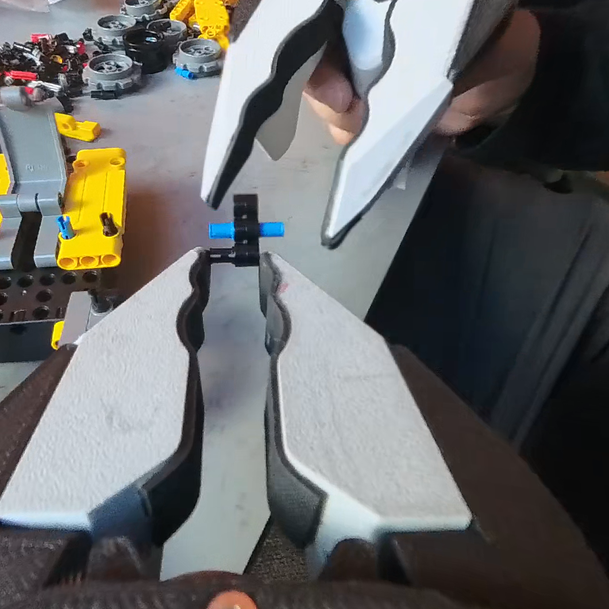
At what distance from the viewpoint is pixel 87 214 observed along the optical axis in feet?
0.581

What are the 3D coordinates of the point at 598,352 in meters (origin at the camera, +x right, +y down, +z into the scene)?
(0.164, 0.027, 0.299)

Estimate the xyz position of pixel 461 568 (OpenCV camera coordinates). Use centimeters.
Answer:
(1.9, 3.3, 6.3)

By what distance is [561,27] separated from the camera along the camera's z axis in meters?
0.249

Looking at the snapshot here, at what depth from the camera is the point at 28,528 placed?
2.29 inches

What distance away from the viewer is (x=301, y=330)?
0.100 metres

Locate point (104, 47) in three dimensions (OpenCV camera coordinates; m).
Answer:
(-0.157, -0.198, 0.333)

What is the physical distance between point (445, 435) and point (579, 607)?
0.086 feet

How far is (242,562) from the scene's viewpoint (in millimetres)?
140

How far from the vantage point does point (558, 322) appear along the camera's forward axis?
1.004ft

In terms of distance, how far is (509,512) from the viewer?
0.230 feet

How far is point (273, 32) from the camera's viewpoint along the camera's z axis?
6.75 inches

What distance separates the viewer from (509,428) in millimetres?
276
